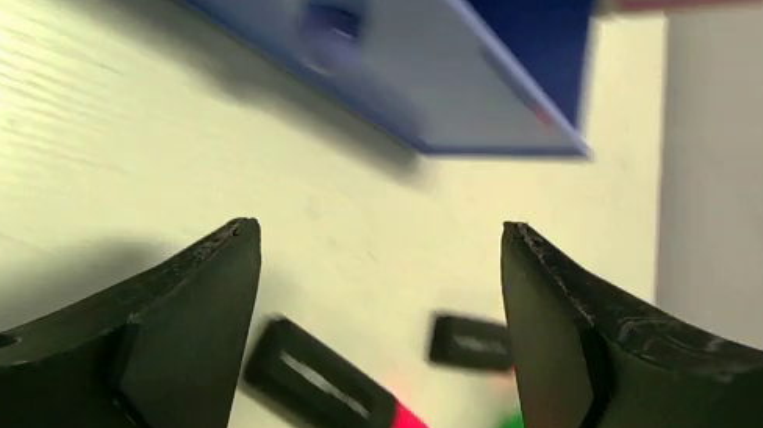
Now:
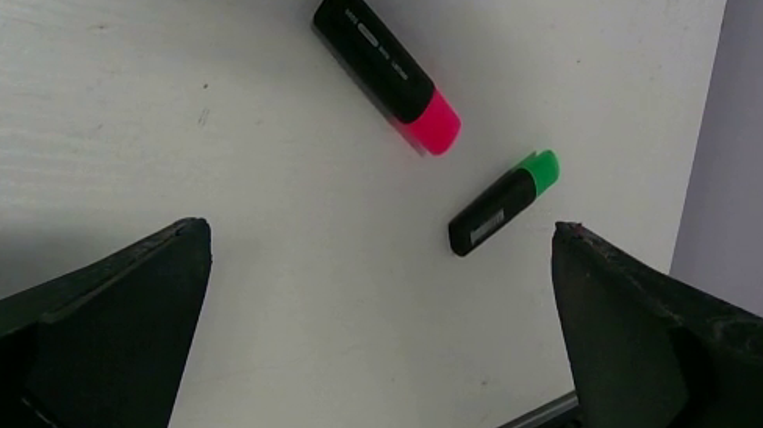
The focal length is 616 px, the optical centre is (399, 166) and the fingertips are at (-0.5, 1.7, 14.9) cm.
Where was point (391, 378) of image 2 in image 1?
out of view
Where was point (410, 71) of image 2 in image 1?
[370, 401]
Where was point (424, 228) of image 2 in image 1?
out of view
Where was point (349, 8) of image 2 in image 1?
[288, 352]
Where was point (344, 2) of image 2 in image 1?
[281, 346]
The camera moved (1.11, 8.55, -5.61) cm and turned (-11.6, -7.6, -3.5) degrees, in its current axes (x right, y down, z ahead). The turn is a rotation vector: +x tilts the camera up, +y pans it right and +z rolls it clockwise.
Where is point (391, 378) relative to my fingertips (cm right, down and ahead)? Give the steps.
In image 1: out of view, so can't triangulate
Estimated depth ≈ 35.4 cm
Right of the camera = (x - centre x) · depth / focal length = (391 - 399) · 35.4 / 616 = -0.5 cm
Down from the camera = (y - centre y) · depth / focal length = (378 - 166) · 35.4 / 616 = 12.2 cm
From the fingertips = (right, down, depth) - fingertips = (-0.5, 12.2, 35.4) - (-0.5, 1.7, 14.9) = (0.0, 10.5, 20.5) cm
Would the fingertips close on that exact spot? no
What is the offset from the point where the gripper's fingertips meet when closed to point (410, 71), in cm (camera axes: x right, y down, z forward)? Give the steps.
In image 1: (370, 401)
Lens distortion: small
Without the rotation = (370, 401) rotated by (11.6, 7.6, 3.5) degrees = (442, 267)
Shift in y = 267 - 71 = 196 px
Pixels from centre = 267 - 166 = 101 px
Depth = (focal length · move down - pixels from centre · move ahead) / shift = (616 · 8.55 - 101 · (-5.61)) / 196 = (5266.8 - (-566.61)) / 196 = 5833.41 / 196 = 29.8 cm
Right of the camera = (x - centre x) · depth / focal length = (410 - 399) · 29.8 / 616 = 0.5 cm
Down from the camera = (y - centre y) · depth / focal length = (71 - 166) · 29.8 / 616 = -4.6 cm
From the fingertips = (right, down, depth) - fingertips = (0.5, -4.6, 29.8) - (-0.5, 1.7, 14.9) = (1.0, -6.3, 14.9) cm
Would the fingertips close on that exact spot? no
